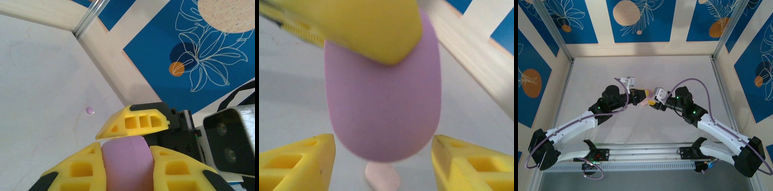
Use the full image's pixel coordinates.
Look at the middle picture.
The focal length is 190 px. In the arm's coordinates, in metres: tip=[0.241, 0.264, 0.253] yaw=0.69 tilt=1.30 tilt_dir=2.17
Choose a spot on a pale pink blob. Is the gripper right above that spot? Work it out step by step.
Pale pink blob: pixel (382, 177)
Going straight down, the gripper lands at: (383, 143)
Offset right in the picture ≈ 0.077 m
Offset up in the picture ≈ 0.068 m, after correcting for the viewing angle (in raw pixels, the point is below the landing spot)
Picture right, in the arm's axes = (cos(yaw), sin(yaw)) = (cos(0.69), sin(0.69)) = (0.771, 0.637)
Picture up, in the arm's axes = (-sin(yaw), cos(yaw)) = (-0.637, 0.771)
Move = offset right × picture right + offset up × picture up = 0.077 × (0.771, 0.637) + 0.068 × (-0.637, 0.771) = (0.016, 0.101) m
Goal = tip + move = (0.241, 0.264) + (0.016, 0.101) = (0.257, 0.365) m
Length of the move = √(0.016² + 0.101²) = 0.102 m
Lined up (within 0.02 m)? 0.102 ≥ 0.02, so no
